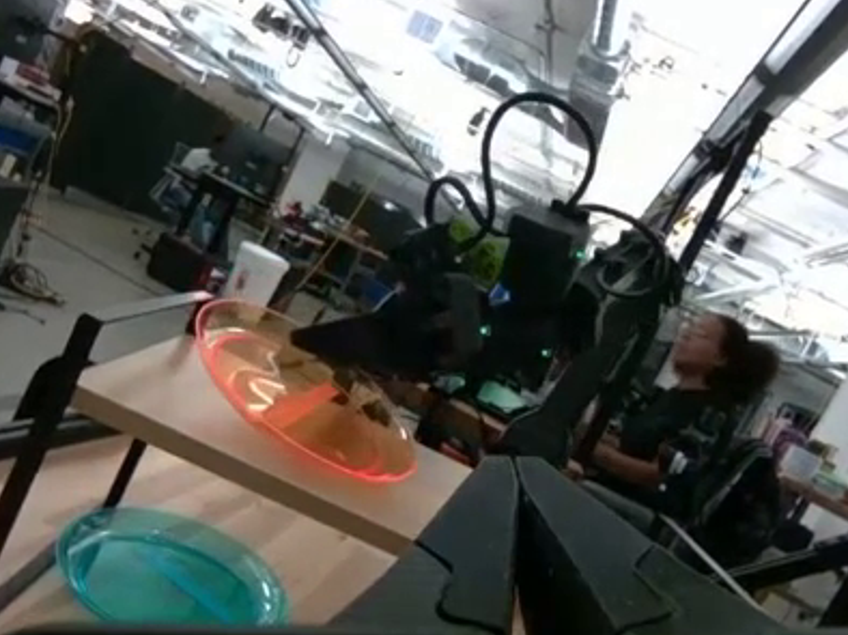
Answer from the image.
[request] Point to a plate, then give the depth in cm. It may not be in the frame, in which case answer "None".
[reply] <304, 390>, 47.9 centimeters
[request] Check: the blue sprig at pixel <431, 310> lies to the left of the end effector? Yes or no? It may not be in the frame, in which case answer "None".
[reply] None
